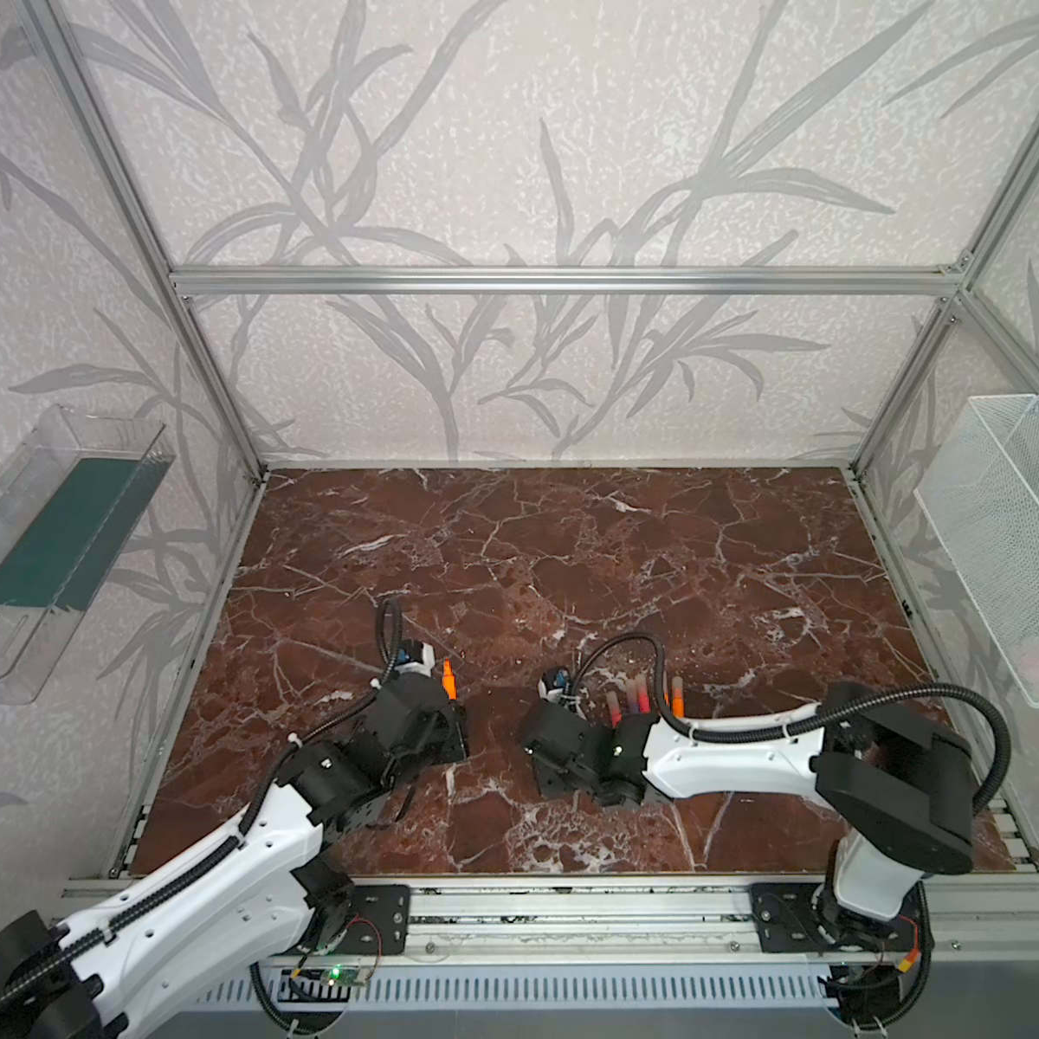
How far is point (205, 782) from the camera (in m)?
0.860
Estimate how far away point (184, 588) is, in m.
1.045
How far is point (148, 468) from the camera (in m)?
0.744
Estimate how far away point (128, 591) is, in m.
0.904
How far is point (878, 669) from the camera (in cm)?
96.9
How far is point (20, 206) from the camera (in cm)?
71.4
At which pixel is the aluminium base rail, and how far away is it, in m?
(700, 919), 0.766 m
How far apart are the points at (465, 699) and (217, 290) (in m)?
0.728
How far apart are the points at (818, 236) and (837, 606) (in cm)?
57.4
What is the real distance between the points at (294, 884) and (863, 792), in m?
0.537
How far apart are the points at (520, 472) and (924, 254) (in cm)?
74.2
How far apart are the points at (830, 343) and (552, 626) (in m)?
0.675
